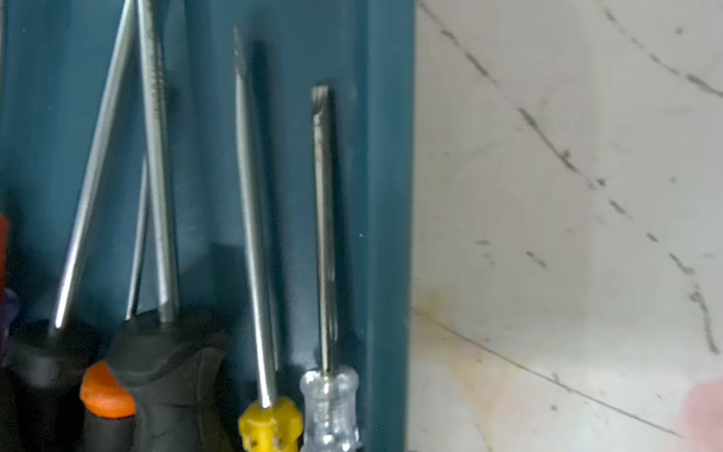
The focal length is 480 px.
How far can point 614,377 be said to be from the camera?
127mm

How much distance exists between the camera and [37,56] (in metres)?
0.125

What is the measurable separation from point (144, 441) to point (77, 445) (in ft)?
0.076

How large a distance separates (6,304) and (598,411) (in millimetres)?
162

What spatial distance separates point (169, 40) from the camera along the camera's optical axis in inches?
4.71

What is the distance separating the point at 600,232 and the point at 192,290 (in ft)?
0.351

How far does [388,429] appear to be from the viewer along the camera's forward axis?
0.221ft

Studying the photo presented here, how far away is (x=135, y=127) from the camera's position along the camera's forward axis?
124 millimetres

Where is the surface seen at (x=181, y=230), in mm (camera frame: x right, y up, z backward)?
(-47, -1, -126)

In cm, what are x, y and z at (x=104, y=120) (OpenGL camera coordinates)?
(-6.5, 2.5, -12.2)

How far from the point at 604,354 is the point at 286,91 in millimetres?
105

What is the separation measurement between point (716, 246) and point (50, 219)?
0.570ft

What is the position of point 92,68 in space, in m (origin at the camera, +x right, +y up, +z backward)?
(-0.069, 0.038, -0.123)

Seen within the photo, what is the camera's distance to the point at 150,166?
0.390 ft

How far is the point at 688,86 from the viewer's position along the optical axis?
0.112 m

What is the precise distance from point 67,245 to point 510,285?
0.384 feet

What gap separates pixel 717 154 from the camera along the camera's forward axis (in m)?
0.114

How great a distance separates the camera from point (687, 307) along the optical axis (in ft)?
0.397
